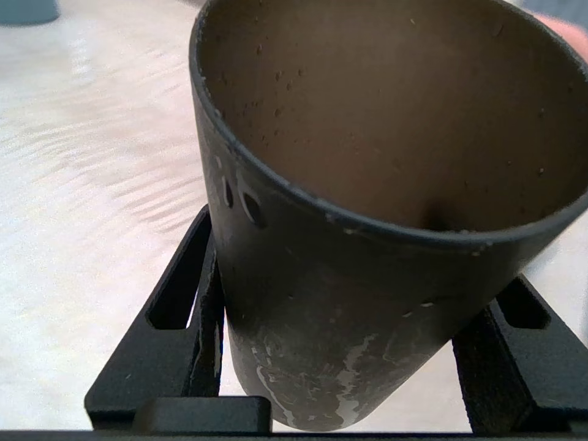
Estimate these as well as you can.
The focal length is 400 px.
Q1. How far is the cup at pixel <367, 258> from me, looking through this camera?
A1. ~6.8 centimeters

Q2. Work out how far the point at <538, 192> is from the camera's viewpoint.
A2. ~10.7 centimeters

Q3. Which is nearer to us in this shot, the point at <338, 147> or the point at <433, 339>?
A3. the point at <433, 339>

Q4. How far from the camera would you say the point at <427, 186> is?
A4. ~15.2 centimeters

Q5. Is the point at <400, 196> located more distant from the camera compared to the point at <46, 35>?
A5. no

